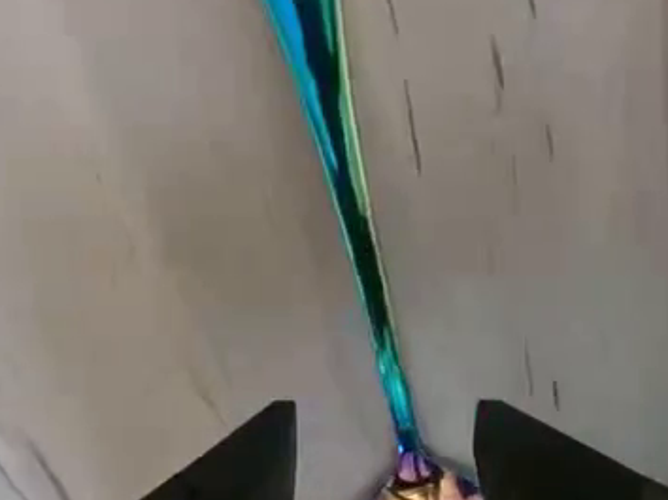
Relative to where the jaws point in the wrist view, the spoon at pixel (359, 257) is 0.9 inches up.
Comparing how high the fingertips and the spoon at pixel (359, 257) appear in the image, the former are lower.
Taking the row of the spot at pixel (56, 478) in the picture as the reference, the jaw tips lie above it.
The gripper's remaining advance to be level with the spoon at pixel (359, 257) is 0.9 inches.
